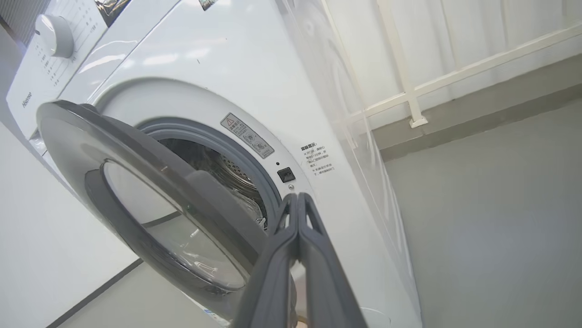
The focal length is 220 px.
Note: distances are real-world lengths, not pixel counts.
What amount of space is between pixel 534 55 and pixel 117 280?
254.4 centimetres

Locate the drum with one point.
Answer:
[224, 167]

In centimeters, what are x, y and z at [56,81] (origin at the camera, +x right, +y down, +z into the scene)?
(-36.3, -12.4, 33.2)

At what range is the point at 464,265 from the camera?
1.707 feet

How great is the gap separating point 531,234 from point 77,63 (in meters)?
0.94

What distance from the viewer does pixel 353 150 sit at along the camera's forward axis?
12.77 inches

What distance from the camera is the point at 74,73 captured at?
1.031ft

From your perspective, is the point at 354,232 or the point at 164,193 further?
the point at 354,232

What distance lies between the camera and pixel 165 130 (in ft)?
1.09

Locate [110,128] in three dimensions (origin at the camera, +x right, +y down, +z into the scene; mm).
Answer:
(-141, -26, 173)

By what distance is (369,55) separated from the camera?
3.018 ft

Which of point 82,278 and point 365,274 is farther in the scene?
point 82,278

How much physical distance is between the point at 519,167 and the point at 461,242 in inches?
12.93

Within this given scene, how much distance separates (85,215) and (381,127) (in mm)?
1773

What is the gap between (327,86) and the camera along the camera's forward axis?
0.29 m

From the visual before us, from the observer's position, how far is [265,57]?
0.24 metres

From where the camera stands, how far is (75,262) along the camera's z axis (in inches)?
53.50

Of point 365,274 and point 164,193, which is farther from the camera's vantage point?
point 365,274
